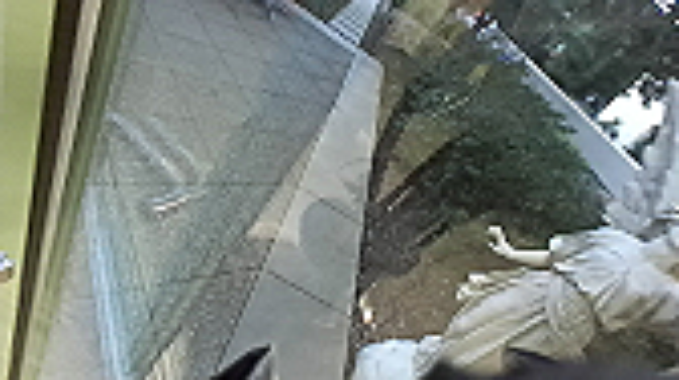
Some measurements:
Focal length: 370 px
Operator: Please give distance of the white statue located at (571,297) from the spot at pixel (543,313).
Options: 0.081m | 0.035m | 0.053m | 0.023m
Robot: 0.081m
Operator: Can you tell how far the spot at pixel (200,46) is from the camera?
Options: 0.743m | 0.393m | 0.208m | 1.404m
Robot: 0.393m
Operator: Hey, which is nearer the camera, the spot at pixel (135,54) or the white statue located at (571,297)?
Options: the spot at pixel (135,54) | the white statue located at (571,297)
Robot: the spot at pixel (135,54)
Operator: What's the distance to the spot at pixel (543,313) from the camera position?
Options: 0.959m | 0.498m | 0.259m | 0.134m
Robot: 0.959m
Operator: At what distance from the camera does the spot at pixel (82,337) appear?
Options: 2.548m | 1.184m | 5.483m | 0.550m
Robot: 1.184m
